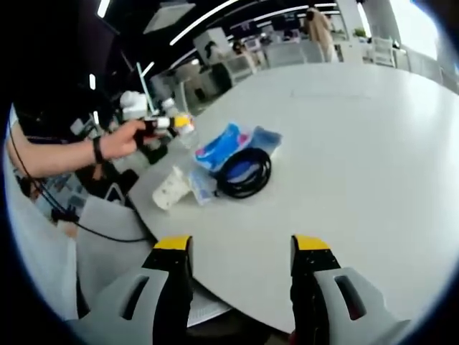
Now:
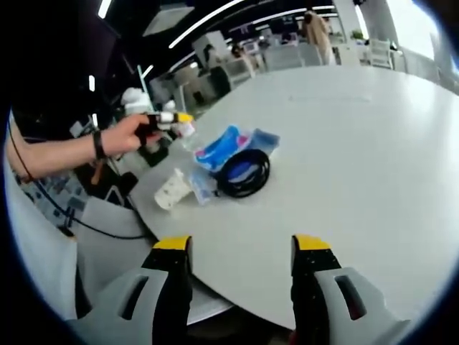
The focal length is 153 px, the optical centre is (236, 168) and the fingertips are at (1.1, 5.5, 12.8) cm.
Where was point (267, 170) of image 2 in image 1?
[269, 170]
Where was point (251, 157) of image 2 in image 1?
[251, 156]
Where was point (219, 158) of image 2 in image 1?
[219, 157]
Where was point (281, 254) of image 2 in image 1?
[280, 255]
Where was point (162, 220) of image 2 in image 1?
[161, 220]
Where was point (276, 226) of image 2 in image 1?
[277, 227]
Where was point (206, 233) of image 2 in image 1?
[206, 234]
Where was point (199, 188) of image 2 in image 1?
[198, 188]
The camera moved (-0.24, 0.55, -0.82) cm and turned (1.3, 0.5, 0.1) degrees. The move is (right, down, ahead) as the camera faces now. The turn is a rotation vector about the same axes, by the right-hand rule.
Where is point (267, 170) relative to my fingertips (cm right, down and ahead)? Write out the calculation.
In image 1: (269, 170)
Lens distortion: small
Without the rotation = (269, 170) rotated by (-1.3, -0.5, -0.1) degrees = (268, 173)
Parallax in y = 173 − 170 = 3 px, too small to triangulate
Depth by eye ≈ 26.8 cm
Right of the camera = (x − centre x) × depth ÷ focal length = (267 − 236) × 26.8 ÷ 153 = 5.4 cm
Down from the camera = (y − centre y) × depth ÷ focal length = (170 − 168) × 26.8 ÷ 153 = 0.4 cm
From the fingertips = (right, down, depth) − fingertips = (5.4, 0.4, 26.8) − (1.1, 5.5, 12.8) = (4.3, -5.1, 14.0) cm
Between the fingers? no
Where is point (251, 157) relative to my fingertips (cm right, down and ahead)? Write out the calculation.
In image 1: (251, 156)
Lens distortion: small
Without the rotation = (251, 156) rotated by (-1.3, -0.5, -0.1) degrees = (250, 159)
Parallax in y = 159 − 157 = 2 px, too small to triangulate
Depth by eye ≈ 31.0 cm
Right of the camera ≈ 3.0 cm
Down from the camera ≈ -2.4 cm
From the fingertips = (right, down, depth) − fingertips = (3.0, -2.4, 31.0) − (1.1, 5.5, 12.8) = (1.9, -7.9, 18.2) cm
Between the fingers? no
